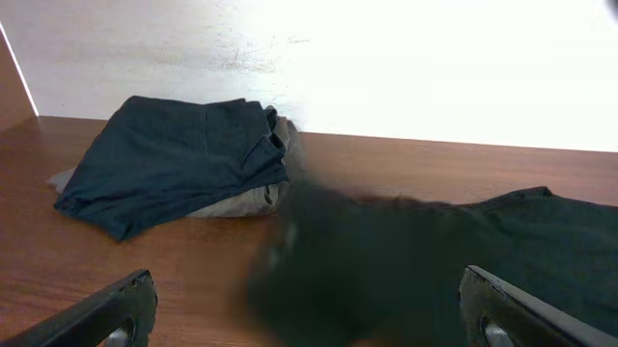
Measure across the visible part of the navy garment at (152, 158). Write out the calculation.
Real span ~ 30.4 cm
Endpoints: (63, 191), (275, 114)
Apparent span = sqrt((275 - 63)**2 + (191 - 114)**2) = 226 px
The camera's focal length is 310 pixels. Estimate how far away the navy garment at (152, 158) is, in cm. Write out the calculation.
Depth = focal length * real span / apparent span = 310 * 30.4 / 226 = 41.7 cm
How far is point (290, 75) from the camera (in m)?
0.567
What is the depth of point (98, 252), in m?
0.323
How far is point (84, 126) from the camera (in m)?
0.588
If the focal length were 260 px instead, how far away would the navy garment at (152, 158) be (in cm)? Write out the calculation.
Depth = focal length * real span / apparent span = 260 * 30.4 / 226 = 35.0 cm
